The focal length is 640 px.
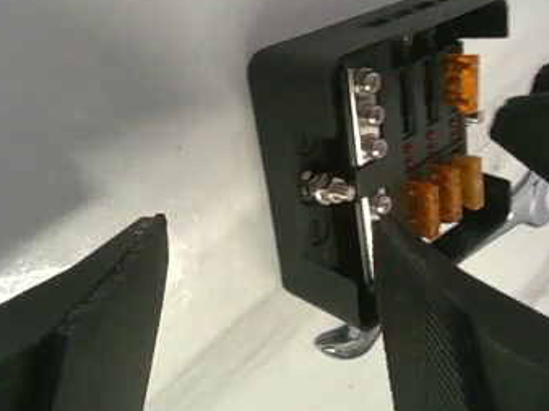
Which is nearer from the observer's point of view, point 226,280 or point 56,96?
point 56,96

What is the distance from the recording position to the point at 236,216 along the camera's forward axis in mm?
193

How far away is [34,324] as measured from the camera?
0.086 m

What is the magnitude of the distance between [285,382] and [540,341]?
158mm

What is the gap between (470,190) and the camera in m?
0.217

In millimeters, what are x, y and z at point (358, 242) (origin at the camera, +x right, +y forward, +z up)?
(25, 193, -11)

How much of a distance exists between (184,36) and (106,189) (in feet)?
0.147

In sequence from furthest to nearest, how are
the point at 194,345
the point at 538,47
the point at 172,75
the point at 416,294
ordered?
the point at 538,47, the point at 194,345, the point at 172,75, the point at 416,294

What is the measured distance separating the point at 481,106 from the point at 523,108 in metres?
0.108

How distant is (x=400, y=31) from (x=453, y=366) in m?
0.115

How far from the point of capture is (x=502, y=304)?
0.309ft

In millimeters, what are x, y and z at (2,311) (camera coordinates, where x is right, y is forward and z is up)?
(-39, 92, -15)

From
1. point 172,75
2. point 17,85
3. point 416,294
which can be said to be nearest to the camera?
point 416,294

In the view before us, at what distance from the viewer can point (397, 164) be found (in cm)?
19.7

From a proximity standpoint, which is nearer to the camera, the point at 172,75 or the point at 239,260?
the point at 172,75

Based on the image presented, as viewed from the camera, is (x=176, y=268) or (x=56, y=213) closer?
(x=56, y=213)

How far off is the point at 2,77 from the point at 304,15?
0.092 m

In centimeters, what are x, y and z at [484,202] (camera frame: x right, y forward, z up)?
(7.6, 23.2, 0.1)

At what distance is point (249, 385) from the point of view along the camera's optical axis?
0.707 feet

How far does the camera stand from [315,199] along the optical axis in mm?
188

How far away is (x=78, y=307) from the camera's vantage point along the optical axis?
0.303ft

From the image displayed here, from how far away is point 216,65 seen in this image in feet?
0.570

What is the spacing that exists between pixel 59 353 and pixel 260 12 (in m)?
0.125
